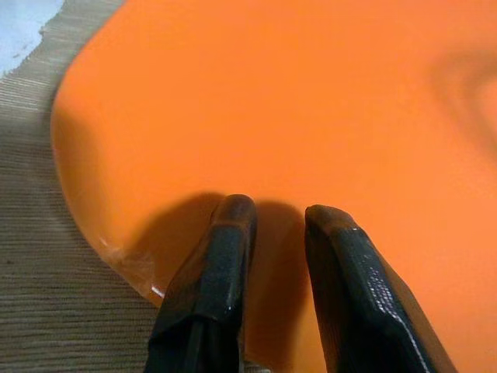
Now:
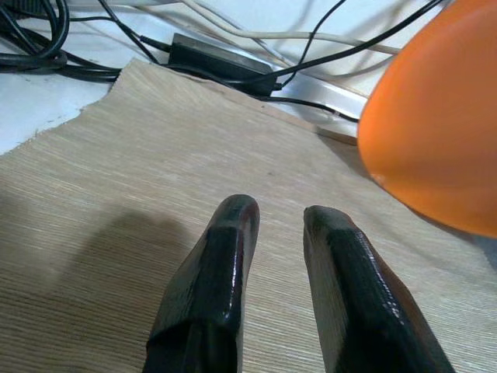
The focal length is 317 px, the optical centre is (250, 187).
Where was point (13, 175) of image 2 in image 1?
out of view
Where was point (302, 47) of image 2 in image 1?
out of view
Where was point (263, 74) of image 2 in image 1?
out of view
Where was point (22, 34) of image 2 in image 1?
out of view
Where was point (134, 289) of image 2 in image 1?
hidden
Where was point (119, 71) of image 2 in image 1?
out of view
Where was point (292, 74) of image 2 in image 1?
out of view
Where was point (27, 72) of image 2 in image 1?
out of view
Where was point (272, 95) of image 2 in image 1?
out of view
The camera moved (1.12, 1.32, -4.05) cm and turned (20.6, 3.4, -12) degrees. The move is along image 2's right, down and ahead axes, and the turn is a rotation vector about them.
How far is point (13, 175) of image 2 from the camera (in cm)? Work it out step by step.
In image 1: out of view, so can't triangulate
Depth by eye ~ 15.9 cm
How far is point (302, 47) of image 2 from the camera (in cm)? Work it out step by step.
In image 1: out of view, so can't triangulate
Depth by eye ~ 41.7 cm
